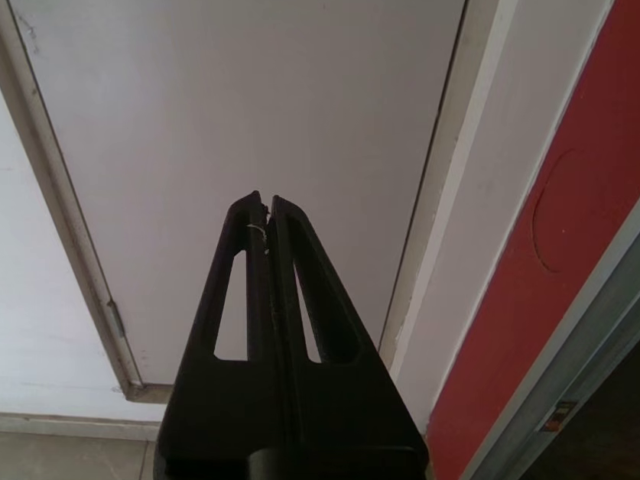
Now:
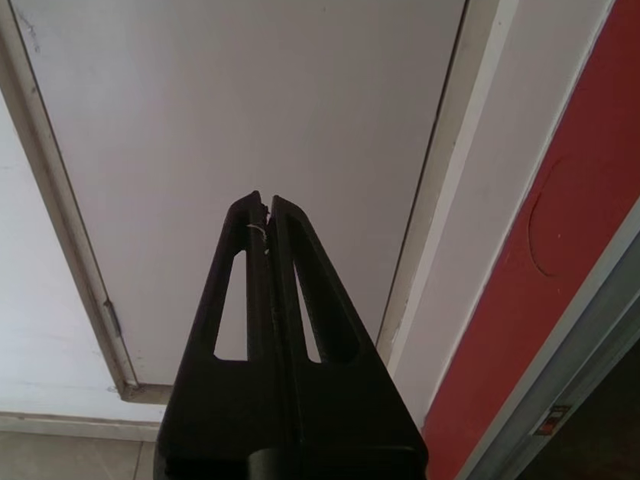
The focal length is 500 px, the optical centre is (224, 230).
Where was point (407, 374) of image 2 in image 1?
[410, 371]
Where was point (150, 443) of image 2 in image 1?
[153, 443]
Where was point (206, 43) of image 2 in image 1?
[206, 43]
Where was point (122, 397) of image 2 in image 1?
[127, 397]
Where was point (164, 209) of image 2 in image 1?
[165, 209]
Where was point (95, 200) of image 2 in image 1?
[97, 201]
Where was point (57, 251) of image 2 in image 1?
[60, 252]
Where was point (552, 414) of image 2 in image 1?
[558, 411]
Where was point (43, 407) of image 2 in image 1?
[48, 408]
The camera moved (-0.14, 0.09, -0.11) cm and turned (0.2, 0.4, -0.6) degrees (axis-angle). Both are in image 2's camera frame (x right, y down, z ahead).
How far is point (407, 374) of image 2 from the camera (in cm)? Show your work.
In image 1: (410, 371)
Lens distortion: small
With the camera's turn undone = (410, 371) rotated by (-0.2, -0.4, 0.6) degrees = (405, 374)
Disparity in x = 405 - 407 = -2 px, too small to triangulate
Depth by eye ≈ 94.8 cm
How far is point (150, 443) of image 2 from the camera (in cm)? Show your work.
In image 1: (153, 443)
Lens distortion: small
With the camera's turn undone = (153, 443) rotated by (-0.2, -0.4, 0.6) degrees = (147, 445)
Disparity in x = 147 - 150 = -3 px, too small to triangulate
Depth by eye ≈ 122.8 cm
